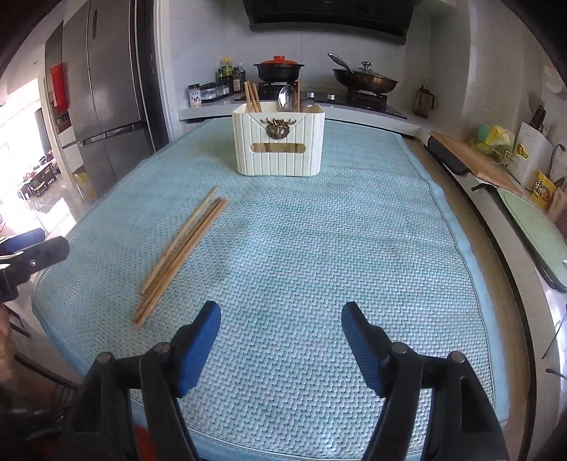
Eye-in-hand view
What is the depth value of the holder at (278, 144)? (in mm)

~349 mm

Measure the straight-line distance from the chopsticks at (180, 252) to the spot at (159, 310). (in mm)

~83 mm

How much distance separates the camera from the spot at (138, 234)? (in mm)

~290 mm

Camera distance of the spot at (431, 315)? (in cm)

~19.5 cm

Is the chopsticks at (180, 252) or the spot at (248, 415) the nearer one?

the spot at (248, 415)

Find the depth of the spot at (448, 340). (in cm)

~16.9 cm

